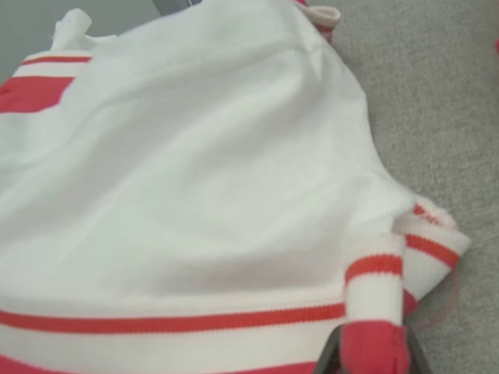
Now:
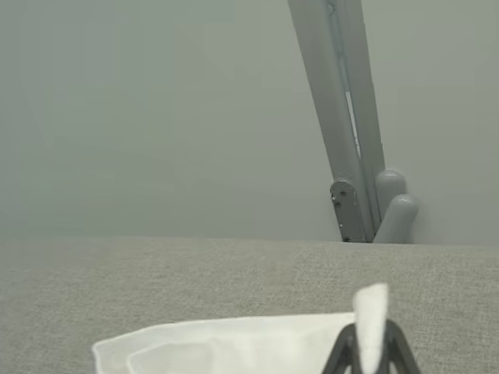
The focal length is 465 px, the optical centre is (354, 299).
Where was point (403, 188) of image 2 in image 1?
hidden
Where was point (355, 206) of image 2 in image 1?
hidden
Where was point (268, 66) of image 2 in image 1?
out of view
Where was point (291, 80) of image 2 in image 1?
out of view
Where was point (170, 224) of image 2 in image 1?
hidden
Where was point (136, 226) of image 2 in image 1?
hidden
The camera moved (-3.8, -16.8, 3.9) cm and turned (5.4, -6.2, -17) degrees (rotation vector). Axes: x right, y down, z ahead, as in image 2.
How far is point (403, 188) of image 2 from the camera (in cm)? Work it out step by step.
Match in image 1: hidden, so can't triangulate
Estimated depth ≈ 62.2 cm
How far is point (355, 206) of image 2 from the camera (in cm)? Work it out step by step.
Match in image 1: hidden, so can't triangulate
Estimated depth ≈ 64.7 cm
